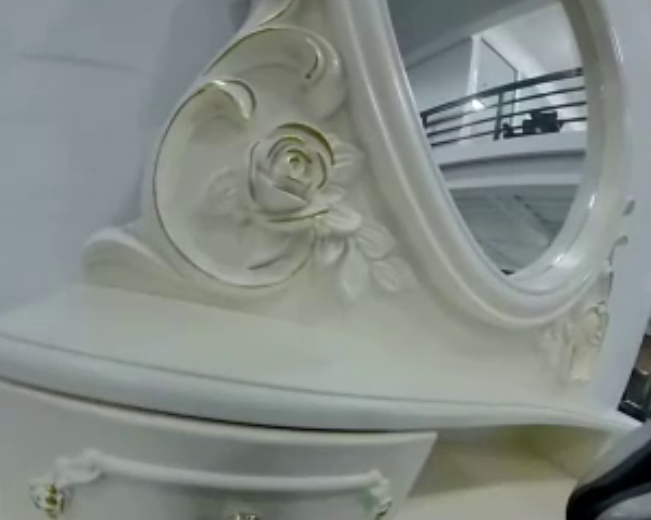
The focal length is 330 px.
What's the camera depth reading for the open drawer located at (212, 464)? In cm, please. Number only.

8.3

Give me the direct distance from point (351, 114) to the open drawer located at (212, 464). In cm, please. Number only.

24.2

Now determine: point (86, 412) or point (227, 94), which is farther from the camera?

point (227, 94)

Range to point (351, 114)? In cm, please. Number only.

24.9

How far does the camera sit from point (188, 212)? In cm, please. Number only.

20.1

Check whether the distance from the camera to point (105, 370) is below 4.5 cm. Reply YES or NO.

NO

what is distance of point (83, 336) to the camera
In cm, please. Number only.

8.4

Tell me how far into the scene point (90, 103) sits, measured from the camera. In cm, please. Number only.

20.6

